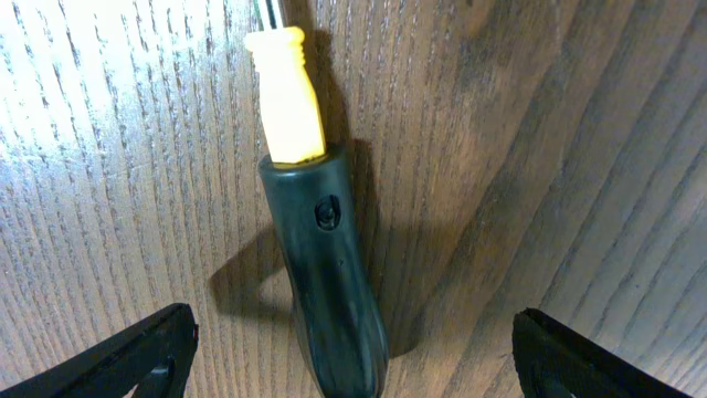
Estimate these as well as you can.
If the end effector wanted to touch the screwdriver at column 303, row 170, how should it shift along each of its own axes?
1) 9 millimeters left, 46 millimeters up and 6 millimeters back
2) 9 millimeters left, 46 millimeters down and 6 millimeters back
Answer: 1
